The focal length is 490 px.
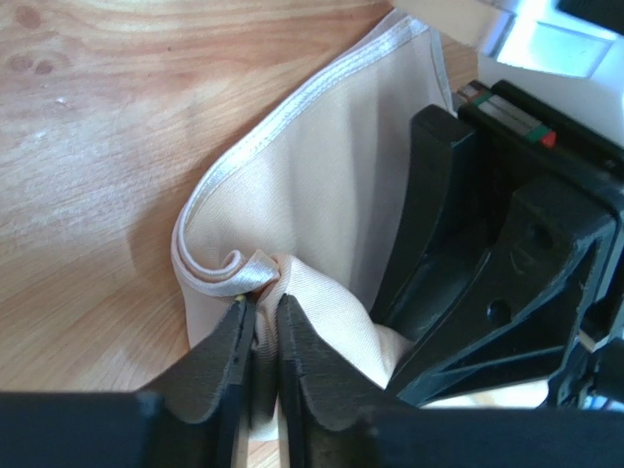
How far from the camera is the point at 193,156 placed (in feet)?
0.483

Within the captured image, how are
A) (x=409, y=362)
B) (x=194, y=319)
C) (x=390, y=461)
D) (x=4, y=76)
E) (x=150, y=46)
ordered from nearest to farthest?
(x=390, y=461)
(x=4, y=76)
(x=150, y=46)
(x=194, y=319)
(x=409, y=362)

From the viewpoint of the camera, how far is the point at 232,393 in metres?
0.076

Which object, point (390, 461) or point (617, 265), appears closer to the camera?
point (390, 461)

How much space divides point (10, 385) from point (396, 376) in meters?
0.127

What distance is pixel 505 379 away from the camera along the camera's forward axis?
0.624 ft

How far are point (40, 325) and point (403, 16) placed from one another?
0.579ft

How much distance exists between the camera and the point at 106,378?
13.8 centimetres

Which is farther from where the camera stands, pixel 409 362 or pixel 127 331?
pixel 409 362

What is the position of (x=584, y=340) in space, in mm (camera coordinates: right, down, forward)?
(102, 40, 190)

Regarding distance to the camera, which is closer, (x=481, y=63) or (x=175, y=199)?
(x=175, y=199)

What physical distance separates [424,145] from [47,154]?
0.115 metres

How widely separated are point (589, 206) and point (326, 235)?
0.090 metres

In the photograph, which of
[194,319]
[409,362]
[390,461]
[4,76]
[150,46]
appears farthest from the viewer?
[409,362]

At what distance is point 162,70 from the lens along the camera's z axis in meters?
0.135

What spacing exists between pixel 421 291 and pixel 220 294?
8.7cm

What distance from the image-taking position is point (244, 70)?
0.155m

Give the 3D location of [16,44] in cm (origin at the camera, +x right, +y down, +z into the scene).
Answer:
(-6.8, -4.4, 10.7)

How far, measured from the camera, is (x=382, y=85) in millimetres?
203

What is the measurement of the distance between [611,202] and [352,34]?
109 mm

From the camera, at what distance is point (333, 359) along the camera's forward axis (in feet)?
0.310

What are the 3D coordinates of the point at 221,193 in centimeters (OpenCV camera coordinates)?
(-2.9, -1.3, 15.6)

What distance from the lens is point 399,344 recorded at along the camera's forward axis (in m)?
0.192
